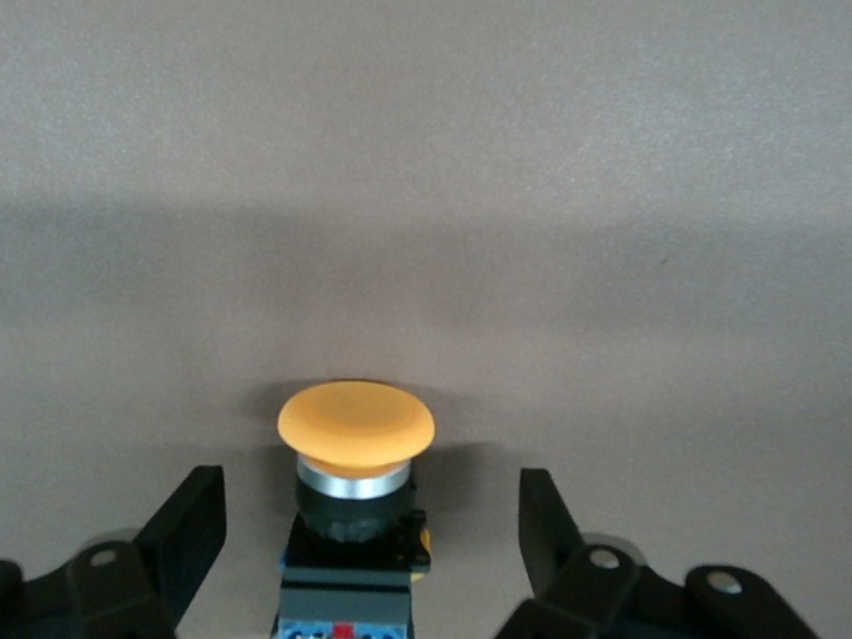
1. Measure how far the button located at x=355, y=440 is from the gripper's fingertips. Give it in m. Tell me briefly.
About 0.042 m.
